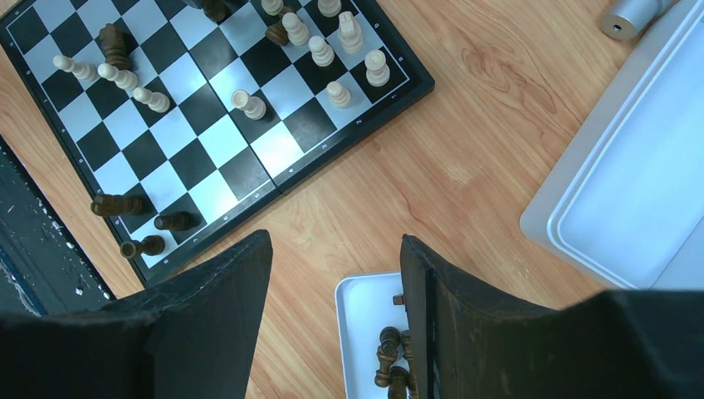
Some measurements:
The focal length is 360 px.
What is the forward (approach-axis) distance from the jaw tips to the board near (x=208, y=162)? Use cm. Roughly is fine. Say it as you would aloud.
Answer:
Twelve centimetres.
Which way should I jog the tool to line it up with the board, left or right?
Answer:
Left.
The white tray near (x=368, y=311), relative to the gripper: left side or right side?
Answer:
Right.
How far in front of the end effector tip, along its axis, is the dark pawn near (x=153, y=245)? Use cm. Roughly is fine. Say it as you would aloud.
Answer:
Seven centimetres.
